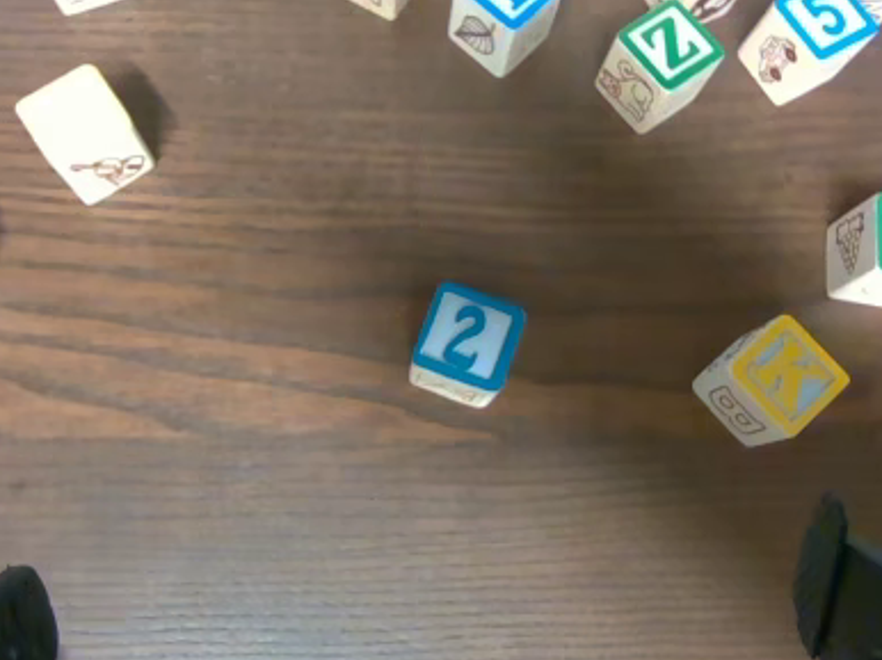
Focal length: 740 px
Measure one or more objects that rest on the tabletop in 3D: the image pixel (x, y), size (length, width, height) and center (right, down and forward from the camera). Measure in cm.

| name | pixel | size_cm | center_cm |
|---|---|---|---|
| wooden alphabet block | [775, 377] | [3.4, 3.4, 3.1] | [10.7, 1.9, 25.6] |
| wooden alphabet block | [76, 119] | [3.4, 3.0, 3.1] | [-12.3, -6.6, 26.0] |
| wooden alphabet block | [663, 60] | [3.5, 3.5, 3.1] | [8.1, -9.5, 28.6] |

